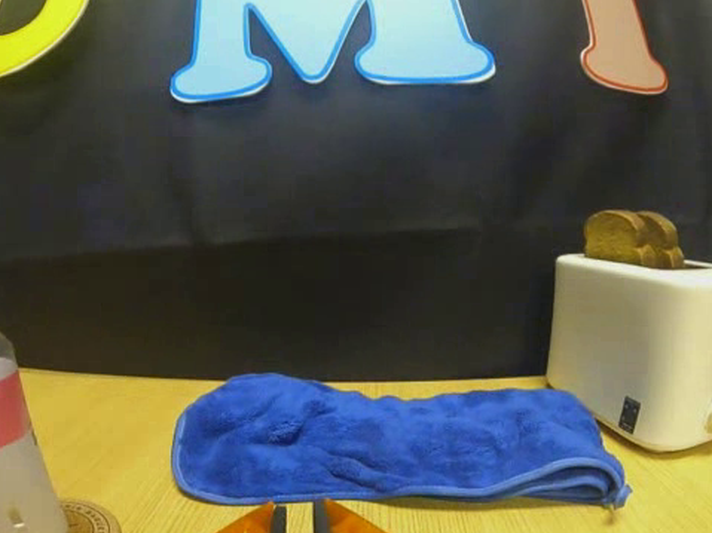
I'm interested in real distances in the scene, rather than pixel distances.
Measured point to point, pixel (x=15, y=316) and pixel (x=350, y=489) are 54.4 cm apart.
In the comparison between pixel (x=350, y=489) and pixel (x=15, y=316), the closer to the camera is pixel (x=350, y=489).
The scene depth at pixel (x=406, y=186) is 51.6 cm.
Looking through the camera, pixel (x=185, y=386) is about 52.2 cm away.
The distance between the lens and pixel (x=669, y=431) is 29.1 cm.
